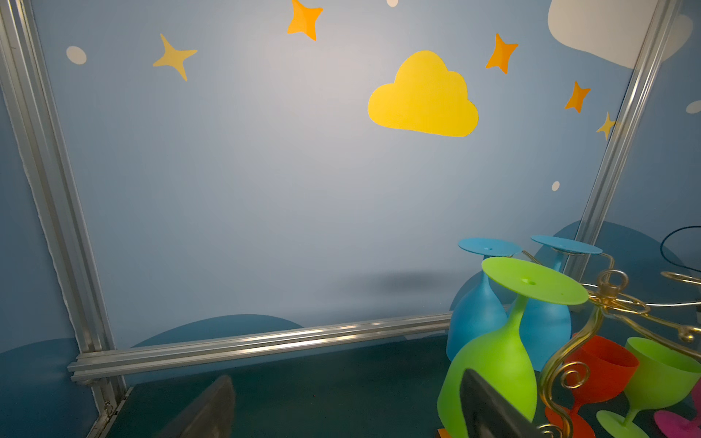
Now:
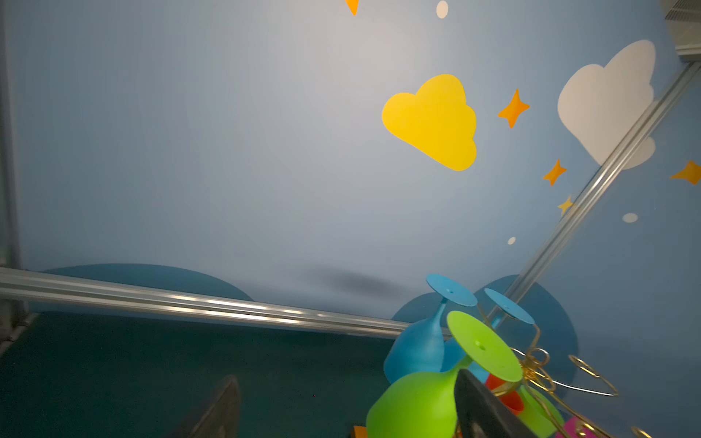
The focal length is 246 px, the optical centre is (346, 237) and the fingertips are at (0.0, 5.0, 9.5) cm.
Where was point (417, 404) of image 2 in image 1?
[483, 369]
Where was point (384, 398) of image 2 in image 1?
[448, 377]
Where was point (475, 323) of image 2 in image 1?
[517, 263]
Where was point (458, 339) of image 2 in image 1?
[502, 282]
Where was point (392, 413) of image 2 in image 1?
[458, 386]
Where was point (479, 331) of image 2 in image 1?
[524, 269]
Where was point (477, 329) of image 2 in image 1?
[520, 267]
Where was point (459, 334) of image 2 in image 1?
[501, 277]
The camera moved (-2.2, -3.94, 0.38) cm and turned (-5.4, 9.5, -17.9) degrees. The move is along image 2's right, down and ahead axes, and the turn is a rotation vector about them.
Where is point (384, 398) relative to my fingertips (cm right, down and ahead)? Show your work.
Match in image 1: (448, 377)
Lens distortion: small, but non-square pixels can throw off triangulation
Depth by eye ≈ 27.9 cm
Right of the camera ≈ 4.4 cm
Down from the camera ≈ 17.0 cm
Offset = (right, down, depth) - fingertips = (4.4, 17.0, 27.9) - (0.0, 5.0, 9.5) = (4.4, 12.0, 18.4) cm
Would closing now pinch that exact spot? no
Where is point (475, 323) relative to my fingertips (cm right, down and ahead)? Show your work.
Match in image 1: (517, 263)
Lens distortion: small, but non-square pixels can throw off triangulation
Depth by eye ≈ 24.8 cm
Right of the camera ≈ 13.1 cm
Down from the camera ≈ 8.1 cm
Offset = (right, down, depth) - fingertips = (13.1, 8.1, 24.8) - (0.0, 5.0, 9.5) = (13.1, 3.1, 15.3) cm
Would closing now pinch that exact spot? no
